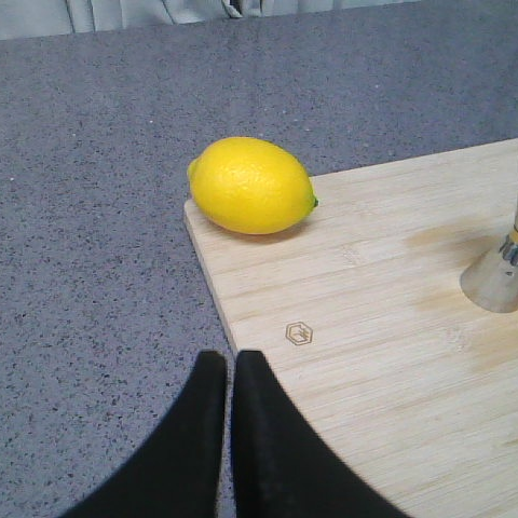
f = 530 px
- For my lab report, what is the width of the lemon? I need it in inches. Number only.
= 3.0
- Checking: how far is the lemon @ [250, 186] from the jigger @ [495, 280]? I need it in inches. Number only.
= 6.6
- Compute the depth of the jigger in camera coordinates. I need it in inches. Number only.
= 13.5
